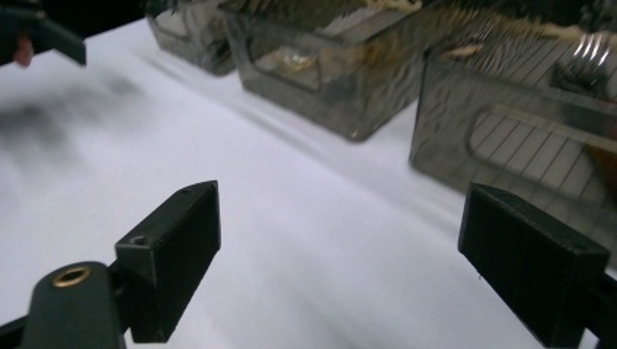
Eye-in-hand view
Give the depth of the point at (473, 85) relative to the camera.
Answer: 0.147 meters.
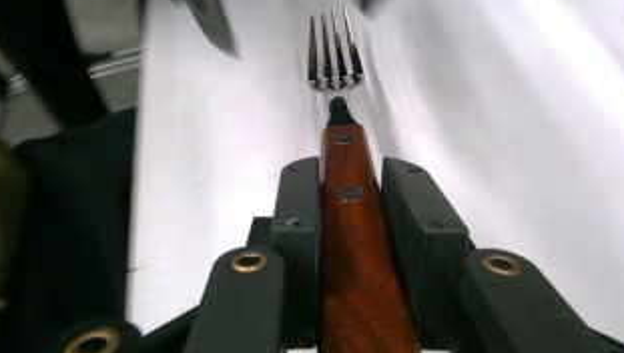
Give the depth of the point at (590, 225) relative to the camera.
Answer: 0.160 meters.
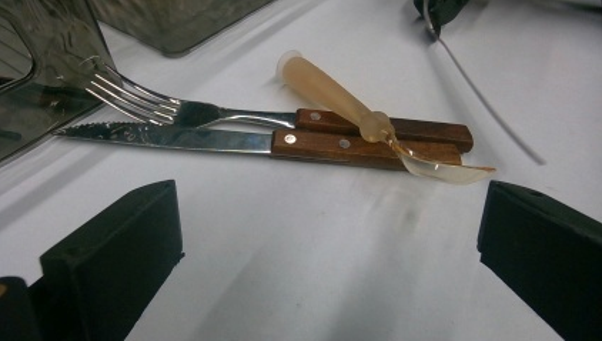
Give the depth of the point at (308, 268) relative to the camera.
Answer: 0.128 meters.
